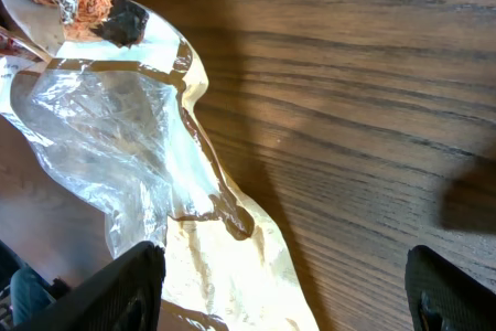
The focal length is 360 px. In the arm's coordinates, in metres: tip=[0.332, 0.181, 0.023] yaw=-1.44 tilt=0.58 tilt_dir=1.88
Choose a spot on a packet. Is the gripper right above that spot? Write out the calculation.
Packet: at (95, 88)
Going straight down, the gripper lands at: (345, 195)
Gap right in the picture ≈ -0.078 m
Gap up in the picture ≈ 0.031 m
Picture right, in the arm's axes = (cos(yaw), sin(yaw)) = (cos(-1.44), sin(-1.44)) = (0.130, -0.991)
Picture up, in the arm's axes = (-sin(yaw), cos(yaw)) = (0.991, 0.130)
Move = gap right * picture right + gap up * picture up = -0.078 * (0.130, -0.991) + 0.031 * (0.991, 0.130) = (0.021, 0.081) m
Goal = tip + move = (0.332, 0.181) + (0.021, 0.081) = (0.353, 0.262) m
Distance to move = sqrt(0.021^2 + 0.081^2) = 0.084 m
Lined up (within 0.02 m)? 0.084 >= 0.02, so no
